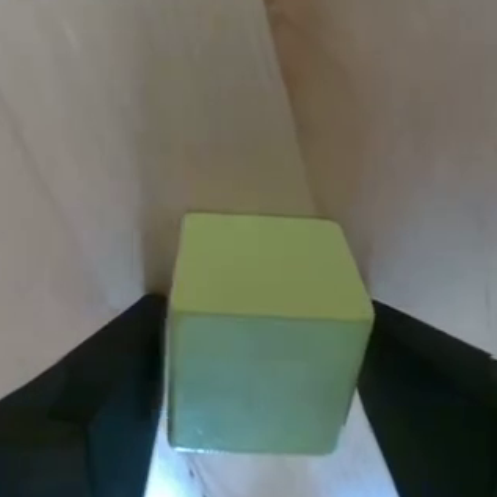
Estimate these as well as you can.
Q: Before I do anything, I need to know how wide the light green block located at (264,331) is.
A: 3.2 cm.
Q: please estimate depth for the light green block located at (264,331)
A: 7.9 cm.
